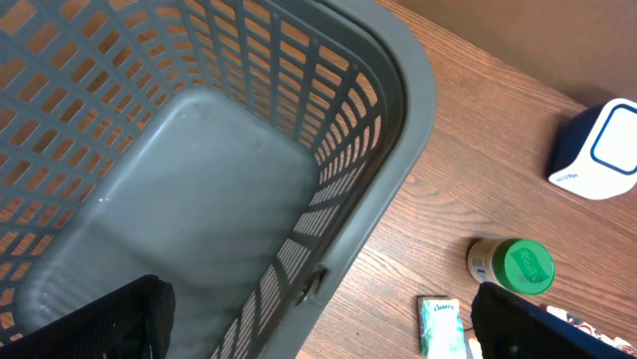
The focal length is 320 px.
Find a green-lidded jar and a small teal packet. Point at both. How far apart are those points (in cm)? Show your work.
Green-lidded jar: pixel (508, 262), depth ~ 38.2 cm
Small teal packet: pixel (439, 309), depth ~ 42.0 cm
Difference across the image ~ 9.8 cm
Depth difference = 42.0 - 38.2 = 3.8 cm
Straight-line distance = sqrt(difference across the image**2 + depth difference**2) = sqrt(9.8**2 + 3.8**2) = 10.5 cm
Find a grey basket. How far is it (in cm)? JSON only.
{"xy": [217, 121], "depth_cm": 43.6}
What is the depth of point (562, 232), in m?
0.49
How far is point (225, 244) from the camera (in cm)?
41.1
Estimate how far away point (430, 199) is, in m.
0.48
